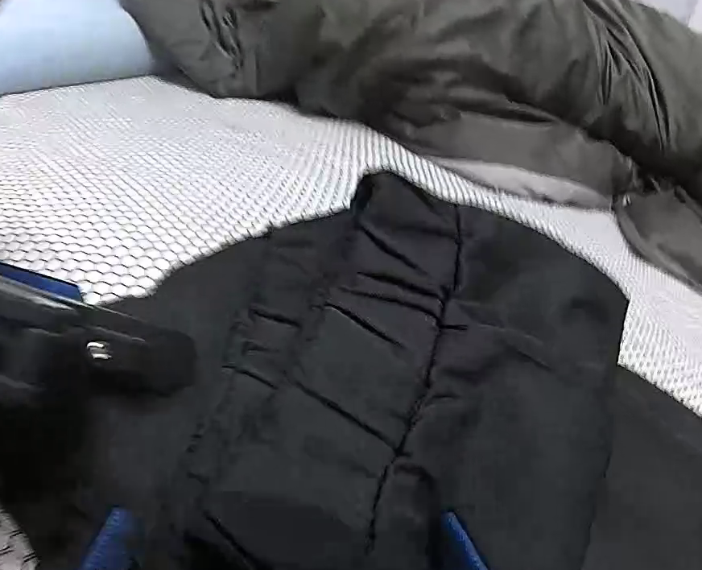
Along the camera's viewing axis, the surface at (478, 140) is 23.8 inches out.
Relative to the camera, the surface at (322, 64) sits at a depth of 23.7 inches.
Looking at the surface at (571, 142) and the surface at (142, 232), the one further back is the surface at (571, 142).
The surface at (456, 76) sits 22.9 inches from the camera.
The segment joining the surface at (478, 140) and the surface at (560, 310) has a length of 17.9 inches.
